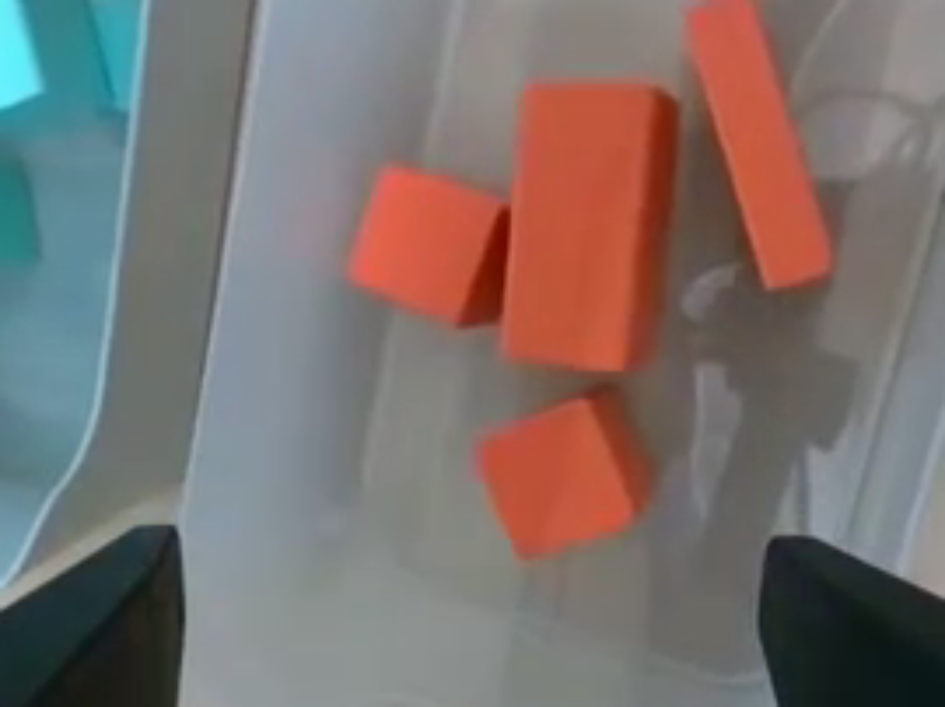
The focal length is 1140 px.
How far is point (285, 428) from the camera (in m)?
0.276
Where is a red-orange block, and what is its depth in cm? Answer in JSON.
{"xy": [565, 467], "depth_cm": 25.1}
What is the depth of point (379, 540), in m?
0.310
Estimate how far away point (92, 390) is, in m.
0.333
